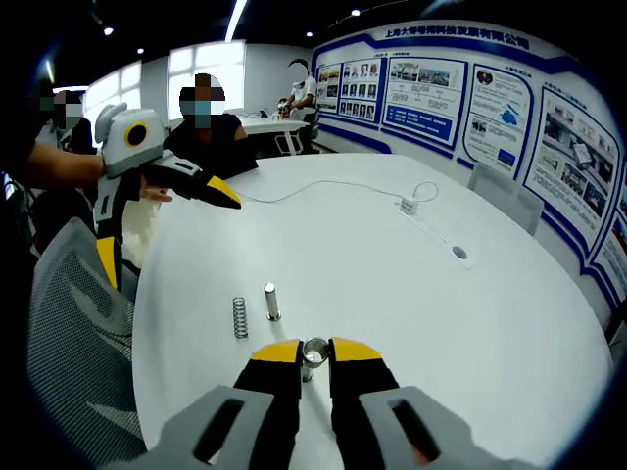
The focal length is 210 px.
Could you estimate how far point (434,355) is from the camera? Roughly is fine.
20 centimeters.
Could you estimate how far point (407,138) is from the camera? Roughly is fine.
220 centimeters.
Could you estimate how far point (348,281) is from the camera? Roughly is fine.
30 centimeters.
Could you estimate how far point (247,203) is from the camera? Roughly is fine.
46 centimeters.
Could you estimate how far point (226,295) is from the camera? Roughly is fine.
26 centimeters.
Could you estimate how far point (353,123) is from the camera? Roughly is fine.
303 centimeters.
